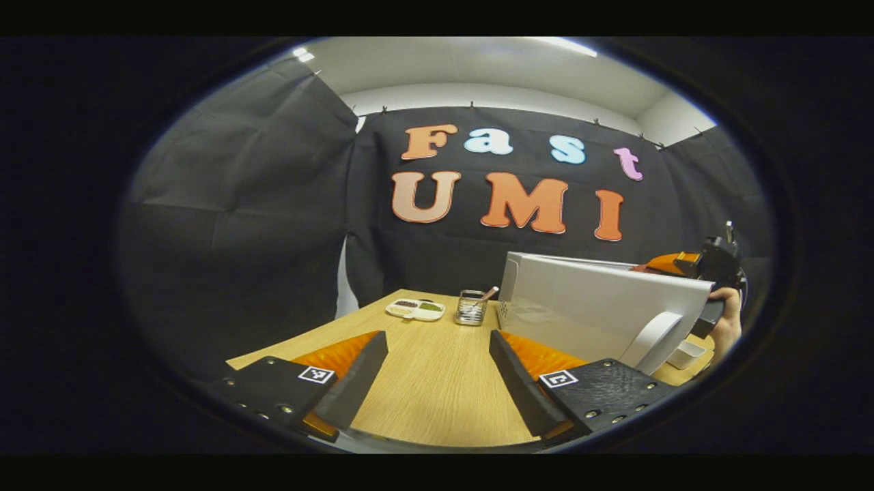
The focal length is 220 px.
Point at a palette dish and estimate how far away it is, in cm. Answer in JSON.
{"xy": [411, 309], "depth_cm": 63.0}
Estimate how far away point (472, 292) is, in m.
0.638
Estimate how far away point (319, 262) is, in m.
0.938
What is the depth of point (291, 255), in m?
0.760
